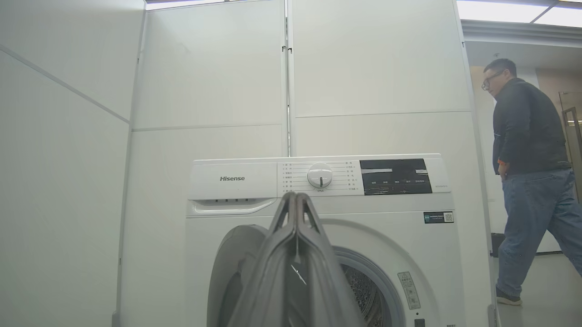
**Question:** Depth of point column 515, row 38 from the viewer, in millimetres? Roughly is fine. Digits only.
**Answer:** 1222

**Question:** Where along the depth axis is point column 383, row 176, counting from the camera, in millimetres? Roughly is fine. Digits only.
**Answer:** 437

**Question:** what is distance of point column 349, row 175 to the camera
I need it in millimetres. Roughly is fine. Digits only.
**Answer:** 437

**Question:** If I'm looking through this camera, how far away is point column 389, row 186, in millimetres? Roughly is fine. Digits only.
**Answer:** 435

**Question:** How far is point column 286, row 166 from me, looking through this camera, in millimetres? Roughly is fine. Digits only.
**Answer:** 426

